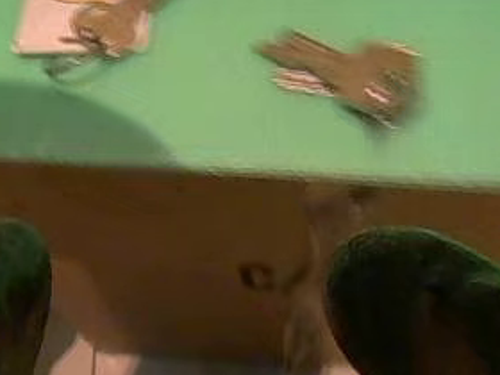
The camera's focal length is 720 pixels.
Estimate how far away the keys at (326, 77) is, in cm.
20.6
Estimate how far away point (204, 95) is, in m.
0.222
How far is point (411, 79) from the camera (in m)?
0.206
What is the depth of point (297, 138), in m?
0.208
